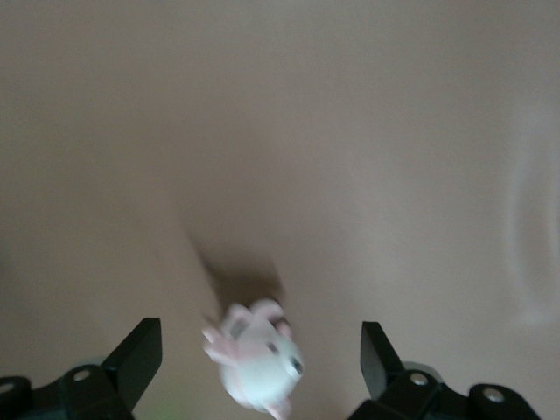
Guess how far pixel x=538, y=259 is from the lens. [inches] It's about 20.4 in away.
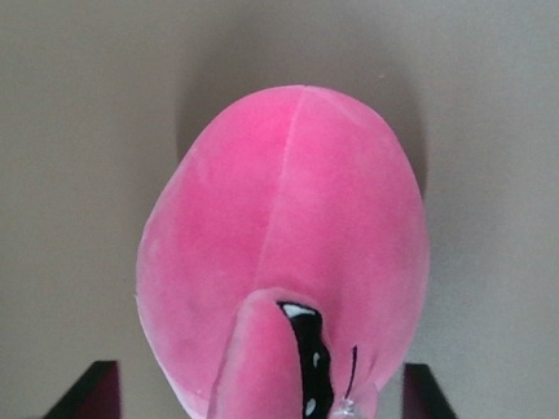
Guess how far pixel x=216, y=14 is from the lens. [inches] It's about 11.0 in away.
